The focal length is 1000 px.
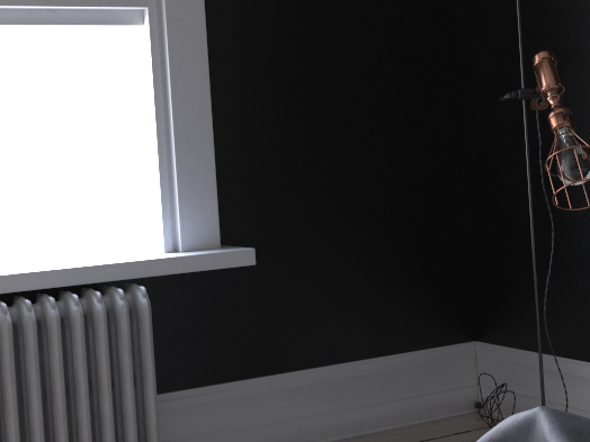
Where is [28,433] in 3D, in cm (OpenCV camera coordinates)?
(-96, 77, 355)

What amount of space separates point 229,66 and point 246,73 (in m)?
0.08

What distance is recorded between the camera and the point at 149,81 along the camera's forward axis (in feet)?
13.1

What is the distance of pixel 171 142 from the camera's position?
3984 mm

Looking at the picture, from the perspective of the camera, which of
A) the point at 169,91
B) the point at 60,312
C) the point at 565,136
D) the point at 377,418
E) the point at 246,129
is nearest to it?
the point at 565,136

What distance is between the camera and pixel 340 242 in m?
4.54

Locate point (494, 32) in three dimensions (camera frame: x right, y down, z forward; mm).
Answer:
(905, -863, 4623)

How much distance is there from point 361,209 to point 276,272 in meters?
0.52

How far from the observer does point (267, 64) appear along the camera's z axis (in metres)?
4.33

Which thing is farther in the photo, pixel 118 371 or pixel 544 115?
pixel 544 115

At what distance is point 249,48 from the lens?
4.29 meters

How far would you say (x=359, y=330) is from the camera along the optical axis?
460 cm

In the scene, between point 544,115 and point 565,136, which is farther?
point 544,115

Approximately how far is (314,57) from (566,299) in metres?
1.51

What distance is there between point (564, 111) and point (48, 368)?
6.51ft

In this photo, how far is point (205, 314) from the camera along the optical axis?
420 centimetres

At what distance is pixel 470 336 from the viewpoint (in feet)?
16.1

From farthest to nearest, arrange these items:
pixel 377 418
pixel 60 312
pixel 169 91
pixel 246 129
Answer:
pixel 377 418 > pixel 246 129 > pixel 169 91 > pixel 60 312

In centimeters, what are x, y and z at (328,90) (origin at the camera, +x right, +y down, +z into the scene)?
(15, -59, 449)

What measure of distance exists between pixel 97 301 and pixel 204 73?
1.06 metres

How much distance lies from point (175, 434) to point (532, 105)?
1926 millimetres

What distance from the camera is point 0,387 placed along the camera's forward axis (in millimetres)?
3492

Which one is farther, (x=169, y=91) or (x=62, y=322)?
(x=169, y=91)
